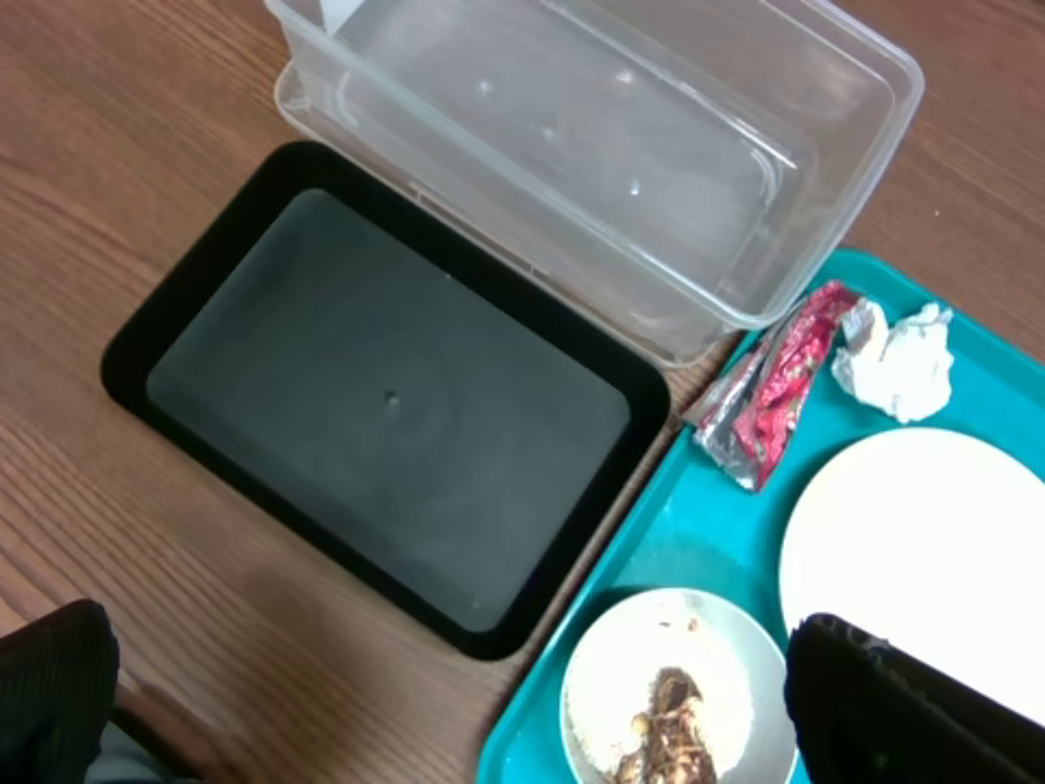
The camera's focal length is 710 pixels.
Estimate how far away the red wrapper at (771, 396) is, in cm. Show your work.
True span ≈ 12.6 cm
Opposite edges: (714, 461), (857, 302)
Span in the image = √((857 - 714)² + (461 - 302)²) = 214 px
Distance = focal length × true span / span in the image = 710 × 12.6 / 214 = 41.8 cm
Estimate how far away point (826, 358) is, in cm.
43.6
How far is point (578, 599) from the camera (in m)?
0.39
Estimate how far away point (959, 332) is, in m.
0.44
